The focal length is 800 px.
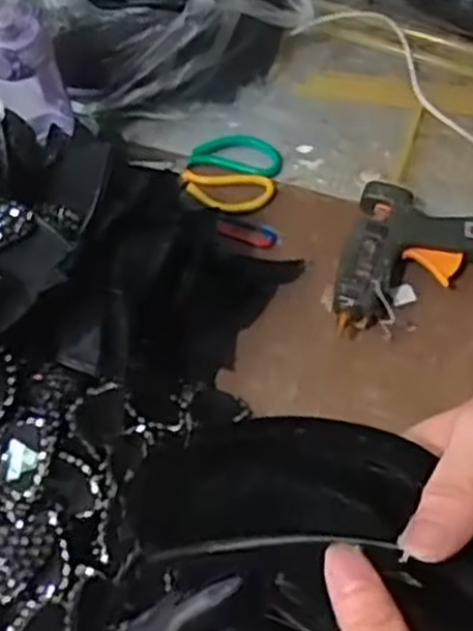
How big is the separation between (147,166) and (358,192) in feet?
0.770

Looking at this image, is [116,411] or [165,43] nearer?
[116,411]

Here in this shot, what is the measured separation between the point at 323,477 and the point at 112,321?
377 mm

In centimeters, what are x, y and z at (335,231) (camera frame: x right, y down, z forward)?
(10.4, -8.8, 83.4)

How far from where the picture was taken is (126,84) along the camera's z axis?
0.868m

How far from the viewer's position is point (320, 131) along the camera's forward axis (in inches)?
35.76

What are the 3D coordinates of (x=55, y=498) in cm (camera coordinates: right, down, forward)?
(-13.6, 13.6, 61.8)

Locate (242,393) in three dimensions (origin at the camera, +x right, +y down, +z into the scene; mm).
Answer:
(6, 72, 754)

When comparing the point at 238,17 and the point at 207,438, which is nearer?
the point at 207,438

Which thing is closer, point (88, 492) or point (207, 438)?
point (207, 438)

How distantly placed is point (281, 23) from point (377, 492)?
2.328 ft

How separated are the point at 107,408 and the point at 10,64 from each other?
325mm

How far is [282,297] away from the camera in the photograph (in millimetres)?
800

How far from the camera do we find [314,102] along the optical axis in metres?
0.931

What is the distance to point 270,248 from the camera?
83.0 centimetres

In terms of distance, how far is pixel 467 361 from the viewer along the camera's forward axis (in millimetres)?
765

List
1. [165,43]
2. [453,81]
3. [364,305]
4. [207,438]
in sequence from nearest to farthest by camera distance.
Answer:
1. [207,438]
2. [364,305]
3. [165,43]
4. [453,81]

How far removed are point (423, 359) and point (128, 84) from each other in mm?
432

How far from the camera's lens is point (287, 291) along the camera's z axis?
2.634 feet

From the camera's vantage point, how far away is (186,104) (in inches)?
35.74

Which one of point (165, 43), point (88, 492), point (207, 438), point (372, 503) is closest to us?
point (207, 438)

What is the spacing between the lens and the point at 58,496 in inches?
24.38
